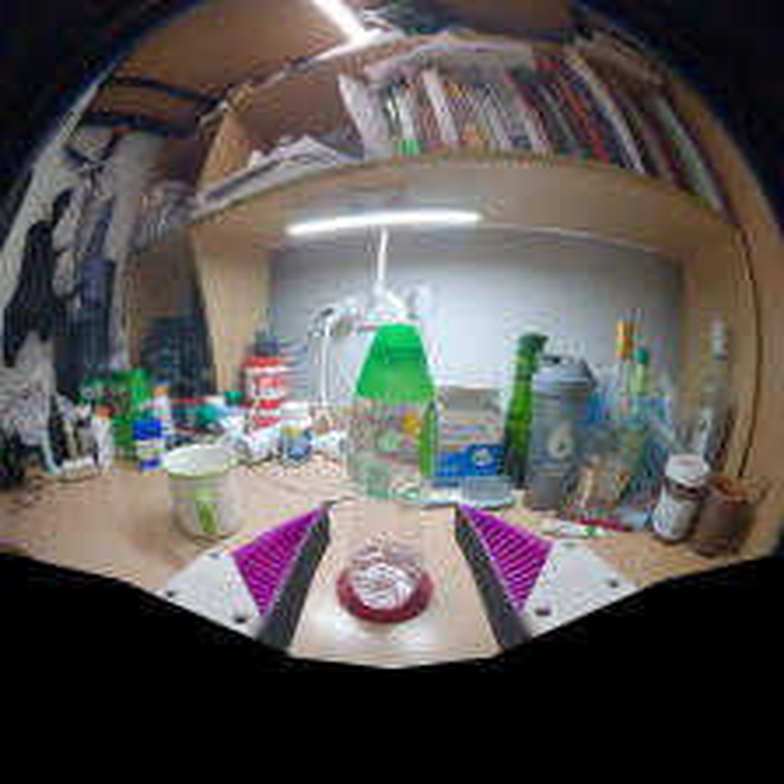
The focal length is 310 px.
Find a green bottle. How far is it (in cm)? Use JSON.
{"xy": [393, 425], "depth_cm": 18.0}
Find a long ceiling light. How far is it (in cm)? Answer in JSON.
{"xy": [397, 215], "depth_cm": 38.7}
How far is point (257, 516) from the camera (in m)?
0.35
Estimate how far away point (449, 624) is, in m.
0.20
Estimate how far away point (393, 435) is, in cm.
18.0
